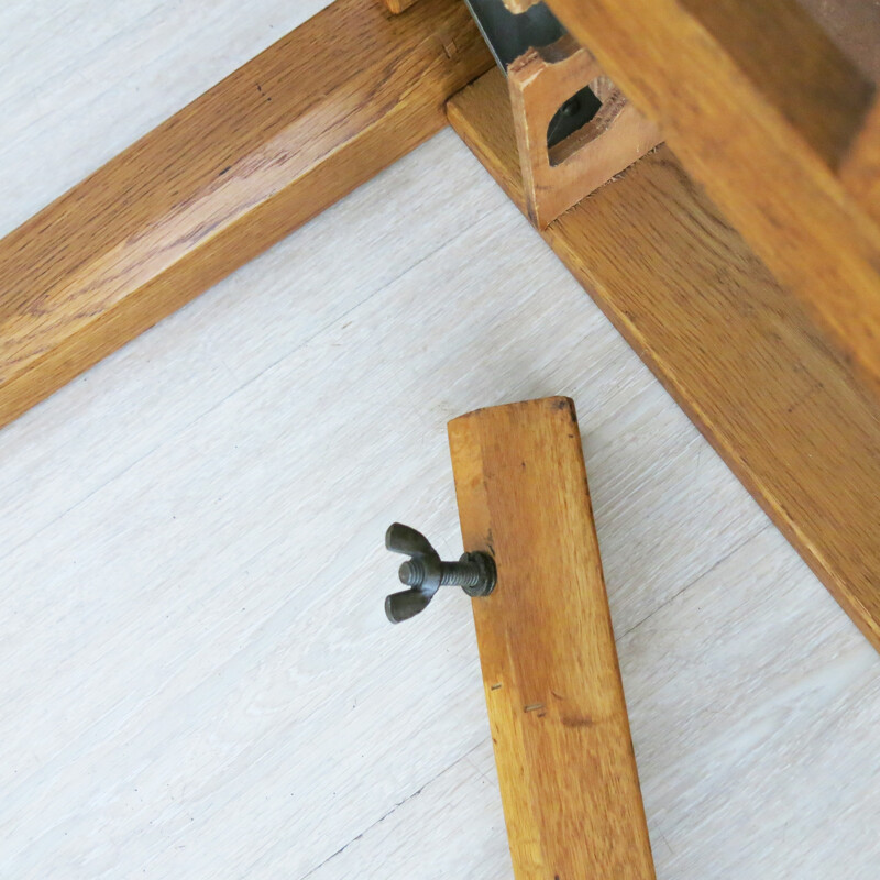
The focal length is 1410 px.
| farther from viewpoint point (409,350) vs the threaded bolt | point (409,350) |
| range to point (601,228) (mm) | 577 |
| d(point (425,474), the threaded bolt at (455,573)) (mm) | 92 |
| point (425,474) depth value (mm) | 588 |
| measured distance point (601,228) to point (409,350) (mm) | 96 |
